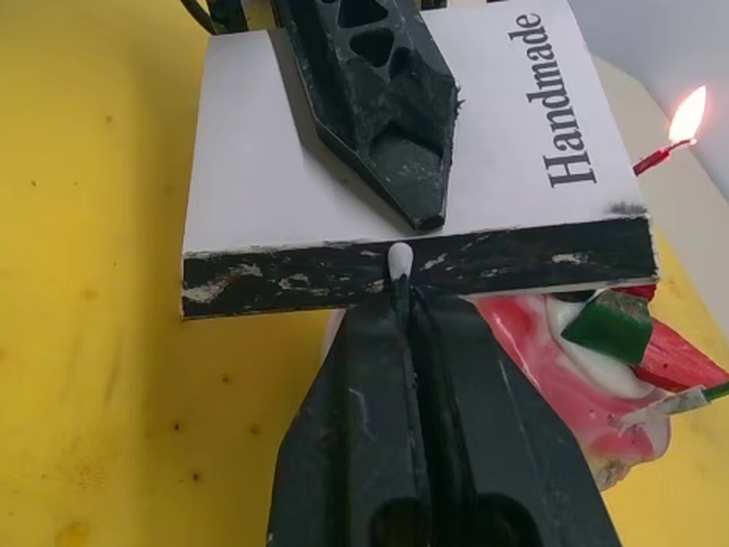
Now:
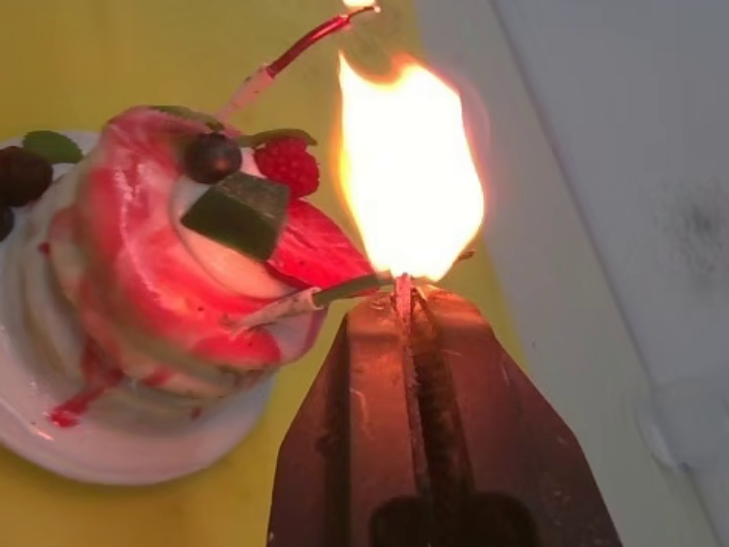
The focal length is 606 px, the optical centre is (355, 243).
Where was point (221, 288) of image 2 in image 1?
[602, 391]
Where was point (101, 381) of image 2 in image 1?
hidden
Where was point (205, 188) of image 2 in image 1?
[574, 305]
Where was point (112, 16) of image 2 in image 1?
hidden
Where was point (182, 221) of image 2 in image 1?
[563, 335]
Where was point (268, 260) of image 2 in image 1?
[639, 364]
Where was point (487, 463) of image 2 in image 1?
on the gripper
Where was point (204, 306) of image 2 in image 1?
[594, 408]
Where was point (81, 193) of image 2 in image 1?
hidden
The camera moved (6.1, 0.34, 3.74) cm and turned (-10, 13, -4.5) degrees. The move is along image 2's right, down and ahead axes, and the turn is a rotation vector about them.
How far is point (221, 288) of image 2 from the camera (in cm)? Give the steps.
Same point in image 1: (602, 391)
Lens distortion: small
Without the rotation = (602, 391) rotated by (10, -13, 4.5) degrees = (441, 289)
Parallax in x = 441 - 221 = 220 px
Pixels from centre = 441 - 355 = 86 px
Depth = (focal length · move right - pixels from centre · move ahead) / parallax = (606 · 6.1 - 86 · 3.74) / 220 = (3696.6 - 321.64) / 220 = 3374.96 / 220 = 15.3 cm
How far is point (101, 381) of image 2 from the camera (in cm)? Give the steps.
Same point in image 1: hidden, so can't triangulate
Depth by eye ≈ 16.0 cm
